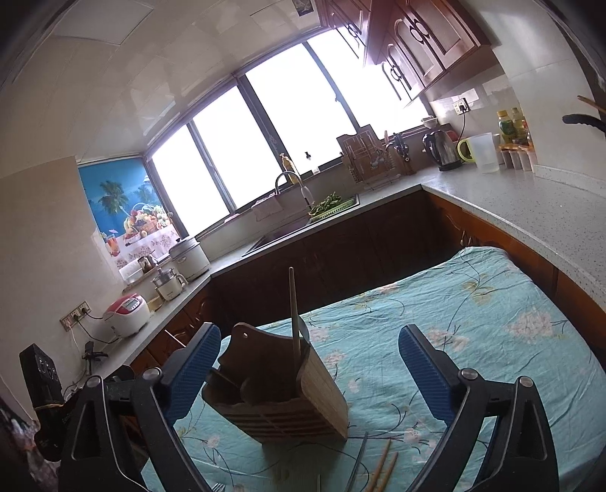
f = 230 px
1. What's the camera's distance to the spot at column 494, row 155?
I'd estimate 0.65 meters.
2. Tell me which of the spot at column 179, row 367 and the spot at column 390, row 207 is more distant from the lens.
That's the spot at column 390, row 207.
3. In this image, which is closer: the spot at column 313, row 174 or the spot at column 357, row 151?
The spot at column 357, row 151, it seems.
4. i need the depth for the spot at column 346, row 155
The camera is 1.40 meters from the spot at column 346, row 155.
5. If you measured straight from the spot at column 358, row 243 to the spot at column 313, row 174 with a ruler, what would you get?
Somewhere around 0.77 meters.
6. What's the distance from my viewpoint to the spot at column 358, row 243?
Around 1.24 meters.
